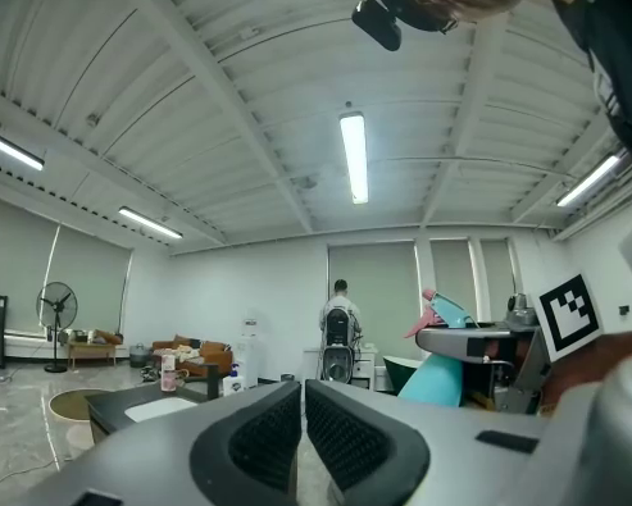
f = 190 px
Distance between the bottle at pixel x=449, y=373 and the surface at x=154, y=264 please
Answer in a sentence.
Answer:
The distance of the bottle at pixel x=449, y=373 from the surface at x=154, y=264 is about 5.36 metres.
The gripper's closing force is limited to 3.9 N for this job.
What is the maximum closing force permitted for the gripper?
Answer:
3.9 N
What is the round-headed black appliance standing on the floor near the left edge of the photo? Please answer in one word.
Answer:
Fan
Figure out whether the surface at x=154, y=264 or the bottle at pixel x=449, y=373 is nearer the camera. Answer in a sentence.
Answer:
Of the bottle at pixel x=449, y=373 and the surface at x=154, y=264, nearest the camera position is the bottle at pixel x=449, y=373.
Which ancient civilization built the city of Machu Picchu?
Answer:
Machu Picchu was built by the Inca civilization.
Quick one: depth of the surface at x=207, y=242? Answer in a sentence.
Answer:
In camera coordinates, the surface at x=207, y=242 has a depth of 3.90 metres.
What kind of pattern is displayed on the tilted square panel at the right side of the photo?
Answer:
It displays a blocky black-and-white marker pattern.
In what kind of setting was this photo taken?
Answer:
It was taken in a large indoor room with pale walls and a white ribbed ceiling.
